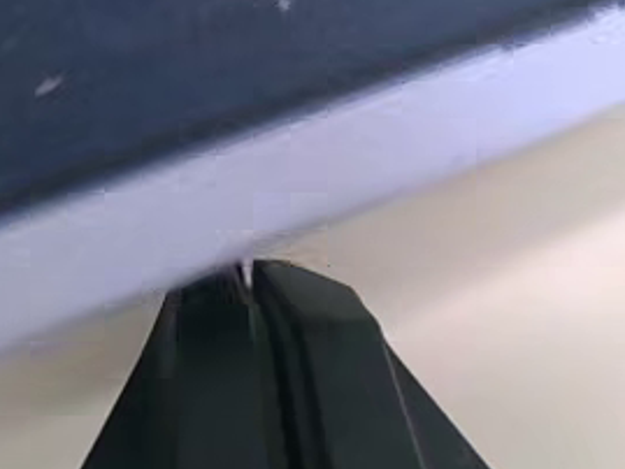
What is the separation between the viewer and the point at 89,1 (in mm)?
71

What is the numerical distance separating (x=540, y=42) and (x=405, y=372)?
3.4 centimetres

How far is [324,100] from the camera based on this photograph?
79 millimetres

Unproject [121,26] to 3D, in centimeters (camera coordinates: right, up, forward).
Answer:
(-1.5, 1.7, 7.2)

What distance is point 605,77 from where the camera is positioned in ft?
0.318

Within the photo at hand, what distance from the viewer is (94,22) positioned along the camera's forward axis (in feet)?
0.233

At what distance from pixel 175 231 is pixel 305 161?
0.013 meters

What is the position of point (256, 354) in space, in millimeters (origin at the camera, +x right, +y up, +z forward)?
(-5, -10, 75)

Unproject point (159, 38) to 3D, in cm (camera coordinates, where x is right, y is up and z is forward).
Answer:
(-1.2, 1.6, 7.3)

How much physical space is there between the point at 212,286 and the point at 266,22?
2.4cm

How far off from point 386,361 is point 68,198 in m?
0.028

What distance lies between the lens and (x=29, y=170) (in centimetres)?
6.8

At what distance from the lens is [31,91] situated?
0.226ft

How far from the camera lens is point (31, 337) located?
0.077 m

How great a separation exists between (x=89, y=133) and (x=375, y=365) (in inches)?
1.14

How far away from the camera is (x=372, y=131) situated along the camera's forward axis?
0.083 meters

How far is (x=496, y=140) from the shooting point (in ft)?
0.308
